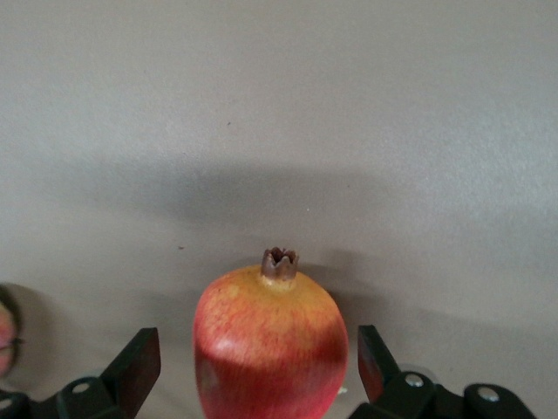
the pomegranate at x=269, y=349 lateral offset	0.6 centimeters right.
